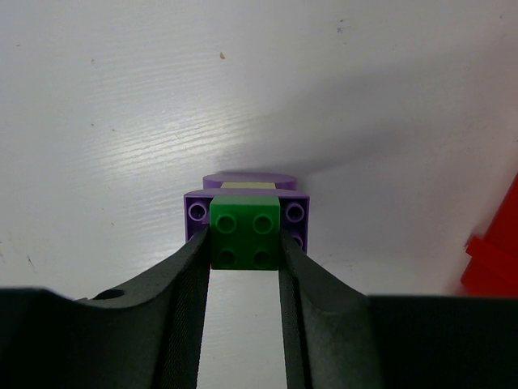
**Question:** If the arm drove the camera straight at either of the purple brick at (283, 181) or the green studded plastic brick at (245, 222) at the same speed, which would leave more time to stop before impact?
**Answer:** The purple brick

**Question:** If a flash went off at the camera, which object would its light reach first, the green studded plastic brick at (245, 222) or the purple brick at (283, 181)?
**Answer:** The green studded plastic brick

